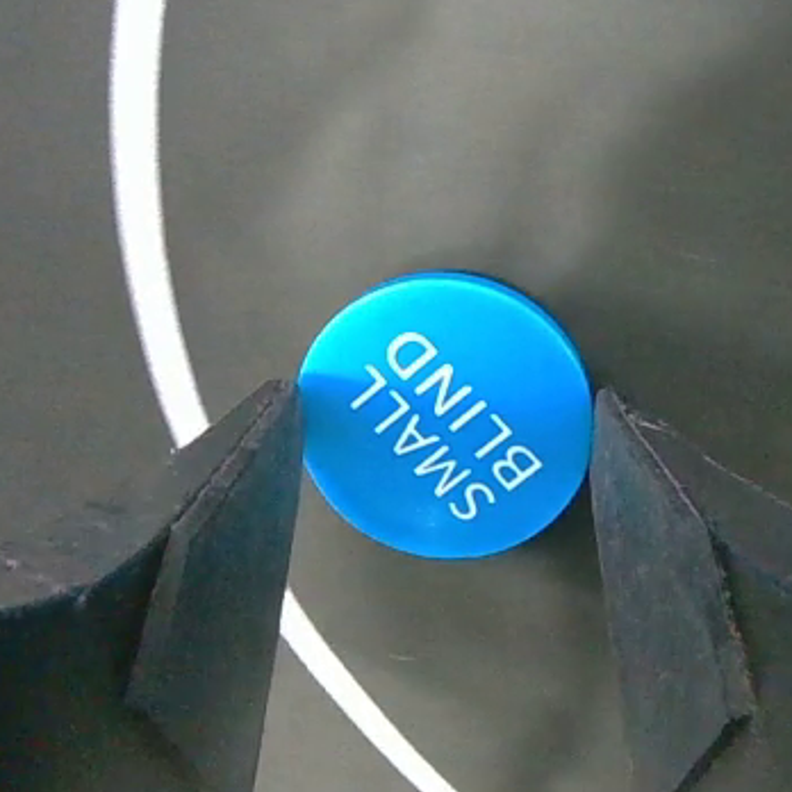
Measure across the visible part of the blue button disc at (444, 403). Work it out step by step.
True span ≈ 4.9 cm
Edges: (444, 274), (444, 556)
Span in the image = 556 - 274 = 282 px
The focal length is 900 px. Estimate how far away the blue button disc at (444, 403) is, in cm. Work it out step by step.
Distance = focal length * true span / span in the image = 900 * 4.9 / 282 = 15.6 cm
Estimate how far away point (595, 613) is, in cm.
9.9
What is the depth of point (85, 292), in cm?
17.6
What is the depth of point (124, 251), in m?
0.17
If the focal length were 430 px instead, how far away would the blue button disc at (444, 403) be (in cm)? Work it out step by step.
Distance = focal length * true span / span in the image = 430 * 4.9 / 282 = 7.5 cm
